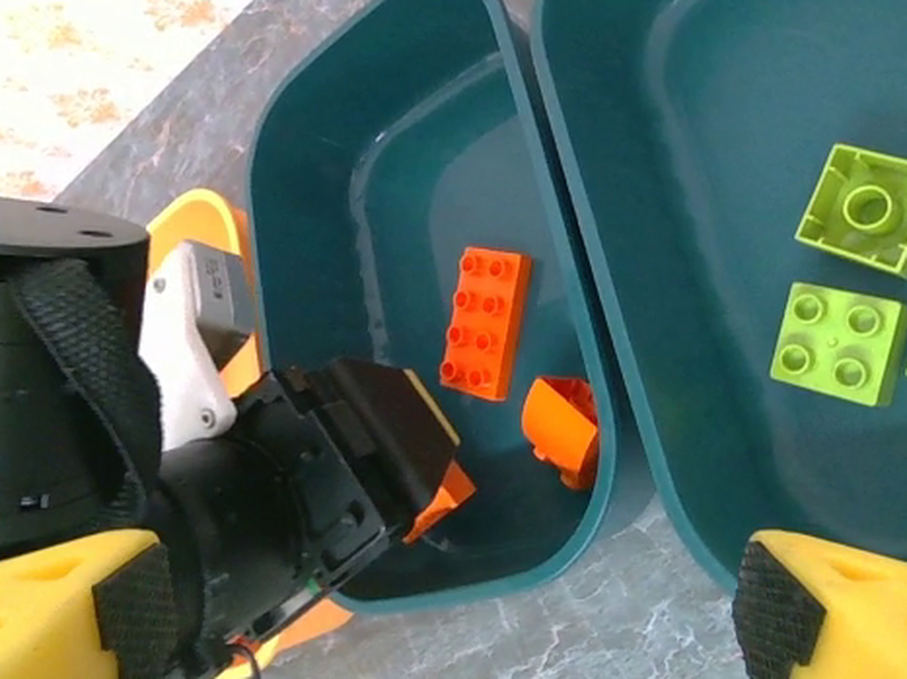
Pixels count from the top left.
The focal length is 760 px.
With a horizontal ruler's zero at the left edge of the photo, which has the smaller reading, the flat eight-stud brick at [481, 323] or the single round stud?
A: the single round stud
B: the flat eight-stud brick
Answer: B
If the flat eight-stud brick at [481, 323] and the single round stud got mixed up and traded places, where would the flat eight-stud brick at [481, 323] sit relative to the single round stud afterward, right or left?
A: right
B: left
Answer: A
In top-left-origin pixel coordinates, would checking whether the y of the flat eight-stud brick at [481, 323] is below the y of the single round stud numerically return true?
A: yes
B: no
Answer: B
